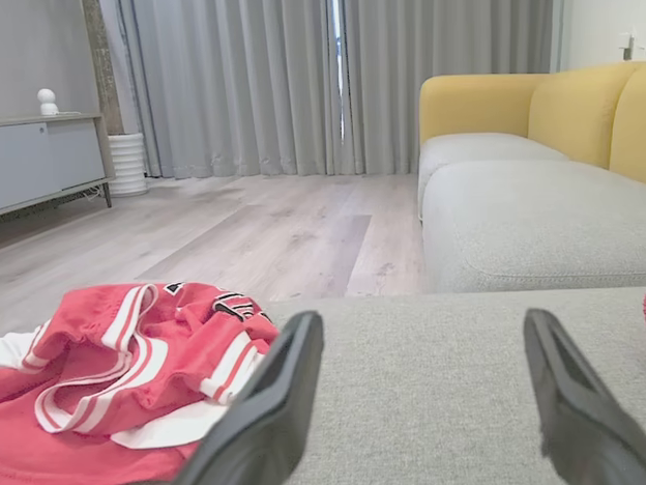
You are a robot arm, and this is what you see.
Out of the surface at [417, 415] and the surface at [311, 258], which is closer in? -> the surface at [417, 415]
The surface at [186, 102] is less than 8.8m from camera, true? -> yes
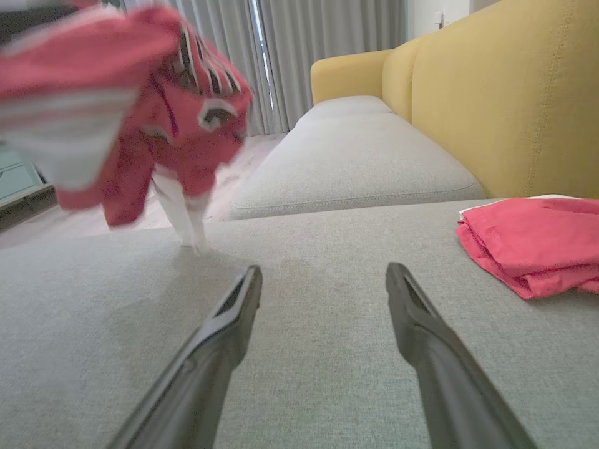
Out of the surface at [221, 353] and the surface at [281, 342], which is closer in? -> the surface at [221, 353]
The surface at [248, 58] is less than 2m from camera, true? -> no
